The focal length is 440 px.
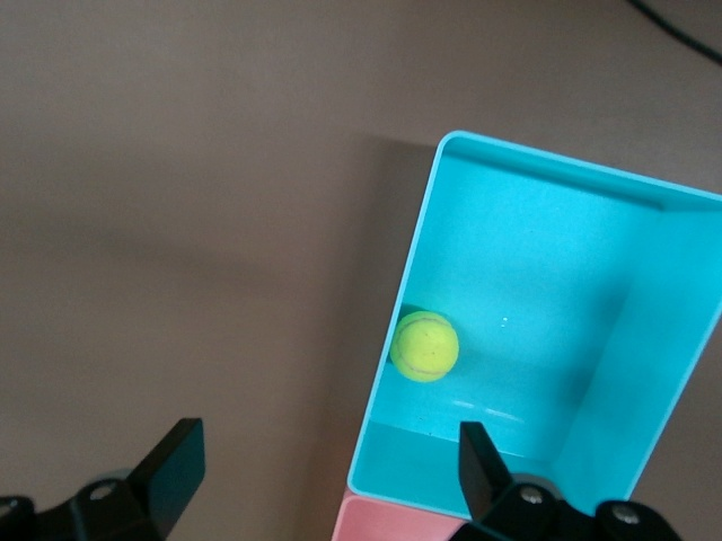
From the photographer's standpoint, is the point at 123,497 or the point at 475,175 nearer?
the point at 123,497

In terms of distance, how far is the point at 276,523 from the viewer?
51.8 centimetres

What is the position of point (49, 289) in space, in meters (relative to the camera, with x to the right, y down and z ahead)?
(-0.331, 0.018, 0.454)

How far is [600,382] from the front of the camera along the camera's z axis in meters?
0.428

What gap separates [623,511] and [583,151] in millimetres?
360

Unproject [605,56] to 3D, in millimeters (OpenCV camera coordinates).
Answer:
(204, -182, 365)

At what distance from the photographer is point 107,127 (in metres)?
0.407

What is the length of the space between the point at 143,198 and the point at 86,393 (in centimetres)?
23.9

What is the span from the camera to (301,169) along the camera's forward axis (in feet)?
1.333

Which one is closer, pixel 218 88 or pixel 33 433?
pixel 218 88

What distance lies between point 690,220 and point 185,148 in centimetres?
45.1

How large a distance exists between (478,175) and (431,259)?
0.090 metres

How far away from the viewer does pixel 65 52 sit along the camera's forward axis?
391mm

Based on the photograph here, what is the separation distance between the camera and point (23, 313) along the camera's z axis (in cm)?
46.4

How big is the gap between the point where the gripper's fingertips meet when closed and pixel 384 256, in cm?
27.2

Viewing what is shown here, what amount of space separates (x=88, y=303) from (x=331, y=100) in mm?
328

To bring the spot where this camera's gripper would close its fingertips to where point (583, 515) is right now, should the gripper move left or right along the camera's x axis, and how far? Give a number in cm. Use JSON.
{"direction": "right", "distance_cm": 6.4}

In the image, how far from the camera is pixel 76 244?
1.442 ft

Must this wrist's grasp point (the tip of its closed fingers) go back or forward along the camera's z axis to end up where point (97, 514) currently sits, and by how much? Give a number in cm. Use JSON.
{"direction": "back", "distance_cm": 6.6}

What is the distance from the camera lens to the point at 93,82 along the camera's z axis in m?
0.396

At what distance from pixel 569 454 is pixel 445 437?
0.416ft

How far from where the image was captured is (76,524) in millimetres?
96

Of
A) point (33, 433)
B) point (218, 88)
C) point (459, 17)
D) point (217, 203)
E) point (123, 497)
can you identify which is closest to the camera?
point (123, 497)

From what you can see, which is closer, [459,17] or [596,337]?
[459,17]

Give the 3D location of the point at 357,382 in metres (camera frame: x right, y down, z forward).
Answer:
(-0.007, 0.117, 0.462)

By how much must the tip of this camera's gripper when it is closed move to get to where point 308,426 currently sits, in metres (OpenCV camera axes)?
(-0.050, 0.111, 0.316)

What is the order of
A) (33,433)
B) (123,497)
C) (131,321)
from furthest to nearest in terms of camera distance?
(33,433), (131,321), (123,497)
